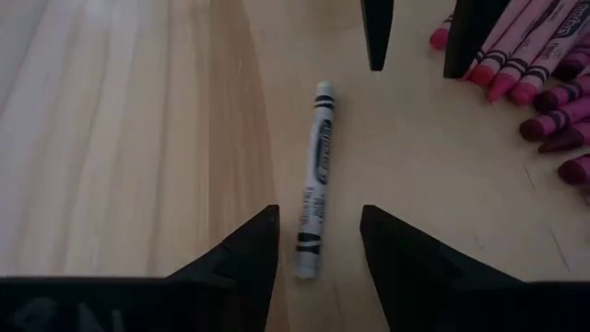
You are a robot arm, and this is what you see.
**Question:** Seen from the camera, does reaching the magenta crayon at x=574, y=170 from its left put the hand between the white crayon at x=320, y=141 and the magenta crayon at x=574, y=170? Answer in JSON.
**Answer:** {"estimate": "yes"}

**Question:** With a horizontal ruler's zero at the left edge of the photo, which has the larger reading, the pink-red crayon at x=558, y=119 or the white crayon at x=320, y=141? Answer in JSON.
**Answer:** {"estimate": "the pink-red crayon"}

